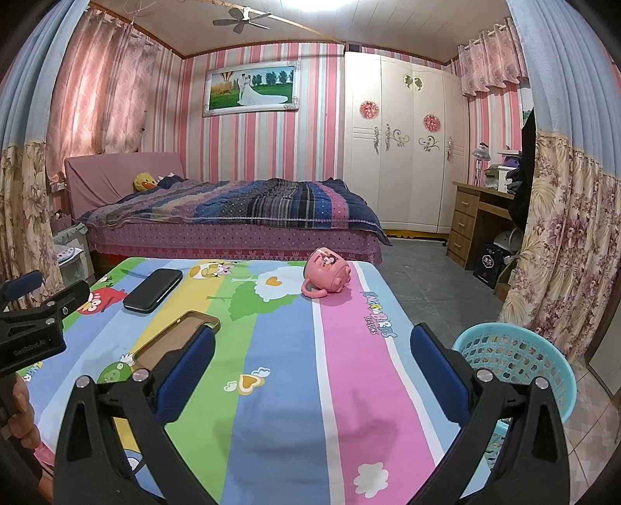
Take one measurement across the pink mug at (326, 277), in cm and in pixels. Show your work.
Physical size ~ 8.4 cm
Edge pixels: (305, 264), (342, 287)
Apparent size = sqrt((342 - 305)**2 + (287 - 264)**2) = 44 px
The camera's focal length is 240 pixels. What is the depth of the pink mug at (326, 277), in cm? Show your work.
Distance from the camera = focal length * physical size / apparent size = 240 * 8.4 / 44 = 45.8 cm
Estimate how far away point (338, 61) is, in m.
2.418
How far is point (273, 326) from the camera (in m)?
0.368
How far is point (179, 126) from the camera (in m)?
2.718
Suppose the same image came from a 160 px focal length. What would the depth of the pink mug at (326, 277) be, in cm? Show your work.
Distance from the camera = focal length * physical size / apparent size = 160 * 8.4 / 44 = 30.5 cm
